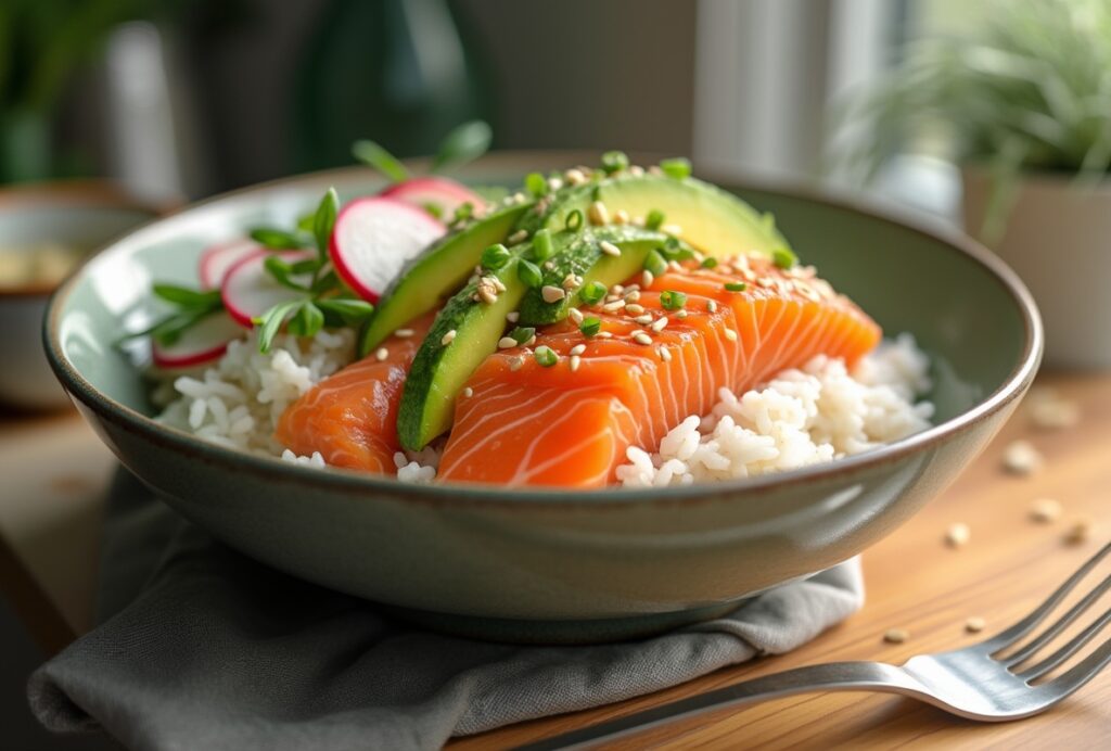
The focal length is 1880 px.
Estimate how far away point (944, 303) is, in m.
0.505
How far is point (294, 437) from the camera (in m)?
0.432
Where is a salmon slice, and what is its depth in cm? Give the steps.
Location: (642, 370)
Edge pixels: (443, 457), (835, 293)
Size in the image = √((835 - 443)² + (457 - 293)²) = 425 px
True size ≈ 9.4 cm
Distance from the camera = focal length · true size / size in the image = 1880 · 9.4 / 425 = 41.6 cm
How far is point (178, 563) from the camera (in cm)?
43.3
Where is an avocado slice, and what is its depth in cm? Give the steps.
Location: (678, 206)
Edge pixels: (526, 214), (782, 236)
Size in the image = √((782 - 526)² + (236 - 214)²) = 257 px
True size ≈ 6.4 cm
Distance from the camera = focal length · true size / size in the image = 1880 · 6.4 / 257 = 46.8 cm
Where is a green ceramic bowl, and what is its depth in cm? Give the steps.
Location: (533, 526)
Edge pixels: (119, 454), (992, 433)
Size in the image = √((992 - 119)² + (454 - 433)²) = 873 px
True size ≈ 17.8 cm
Distance from the camera = focal length · true size / size in the image = 1880 · 17.8 / 873 = 38.3 cm
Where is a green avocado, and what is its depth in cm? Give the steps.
Location: (492, 322)
Edge pixels: (398, 411), (634, 227)
Size in the image = √((634 - 398)² + (411 - 227)²) = 299 px
True size ≈ 6.7 cm
Distance from the camera = focal length · true size / size in the image = 1880 · 6.7 / 299 = 42.1 cm
